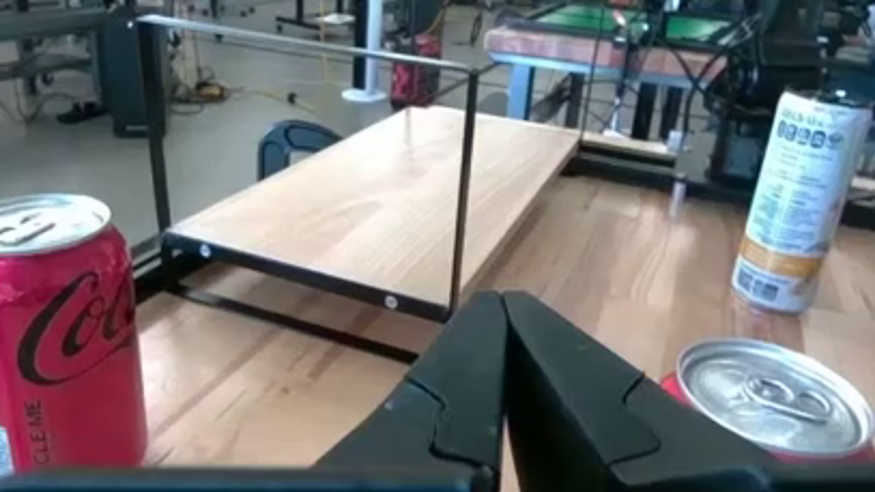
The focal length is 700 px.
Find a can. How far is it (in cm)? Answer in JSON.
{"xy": [798, 198], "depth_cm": 48.0}
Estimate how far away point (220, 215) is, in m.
0.475
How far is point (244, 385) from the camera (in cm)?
38.2
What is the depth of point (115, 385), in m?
0.285
